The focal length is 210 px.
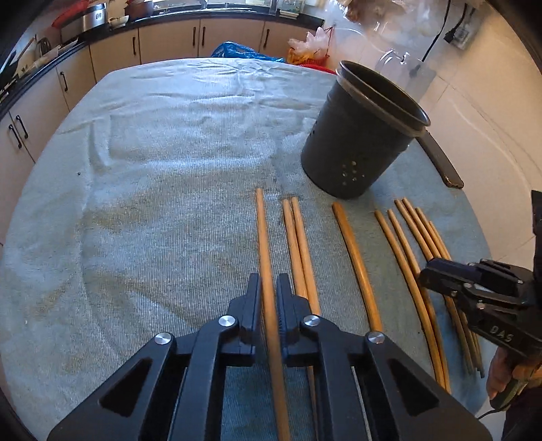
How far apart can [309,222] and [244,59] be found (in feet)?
1.249

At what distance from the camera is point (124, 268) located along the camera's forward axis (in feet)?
0.366

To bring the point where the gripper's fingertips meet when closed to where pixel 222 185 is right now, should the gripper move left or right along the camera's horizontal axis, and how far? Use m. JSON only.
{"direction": "left", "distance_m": 0.037}

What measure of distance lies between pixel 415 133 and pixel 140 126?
25.6 cm

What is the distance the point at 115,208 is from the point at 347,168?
0.606 feet

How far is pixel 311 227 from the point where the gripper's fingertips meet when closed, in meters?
0.054

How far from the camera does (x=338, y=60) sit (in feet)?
2.502

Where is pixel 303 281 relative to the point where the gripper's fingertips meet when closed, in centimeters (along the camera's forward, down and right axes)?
(0.3, 0.1, 2.3)

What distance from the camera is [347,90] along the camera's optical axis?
107 millimetres

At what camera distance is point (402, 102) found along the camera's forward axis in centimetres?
13.0

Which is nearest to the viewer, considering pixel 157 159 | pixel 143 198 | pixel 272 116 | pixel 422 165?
pixel 143 198

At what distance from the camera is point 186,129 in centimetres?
18.6

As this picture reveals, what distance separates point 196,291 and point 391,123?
0.529 feet

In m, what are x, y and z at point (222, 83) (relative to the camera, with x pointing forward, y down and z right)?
(0.248, -0.208, -0.069)

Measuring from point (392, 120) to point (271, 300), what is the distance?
134 mm

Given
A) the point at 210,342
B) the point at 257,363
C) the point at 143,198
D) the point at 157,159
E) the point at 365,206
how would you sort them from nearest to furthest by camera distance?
the point at 210,342 → the point at 257,363 → the point at 143,198 → the point at 157,159 → the point at 365,206

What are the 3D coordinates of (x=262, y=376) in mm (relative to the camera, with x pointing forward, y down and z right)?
(101, 89, -4)

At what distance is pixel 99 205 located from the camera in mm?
127

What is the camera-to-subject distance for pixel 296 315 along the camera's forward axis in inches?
3.20

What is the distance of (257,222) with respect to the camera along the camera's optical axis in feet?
0.491

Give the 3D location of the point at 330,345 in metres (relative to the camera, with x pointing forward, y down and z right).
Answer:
(0.060, 0.040, 0.021)

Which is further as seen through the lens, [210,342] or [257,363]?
[257,363]

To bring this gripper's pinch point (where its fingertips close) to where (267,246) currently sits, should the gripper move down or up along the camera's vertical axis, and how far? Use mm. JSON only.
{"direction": "up", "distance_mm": 21}

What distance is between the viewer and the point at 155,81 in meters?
0.233

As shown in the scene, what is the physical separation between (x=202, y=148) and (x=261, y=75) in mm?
217

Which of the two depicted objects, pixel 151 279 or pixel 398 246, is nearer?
pixel 151 279

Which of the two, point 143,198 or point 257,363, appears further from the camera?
point 143,198
